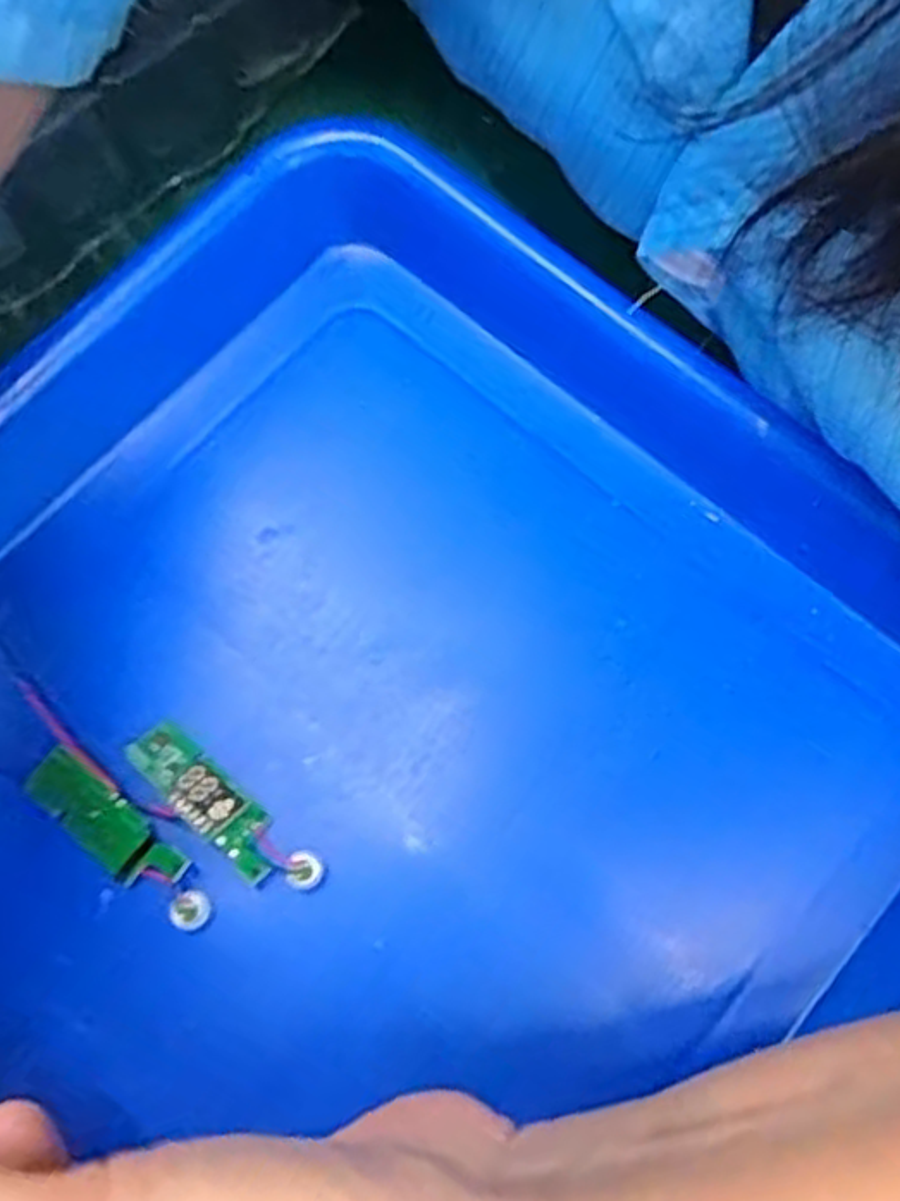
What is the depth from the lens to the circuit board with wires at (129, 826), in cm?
23.1
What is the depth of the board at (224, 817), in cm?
23.3
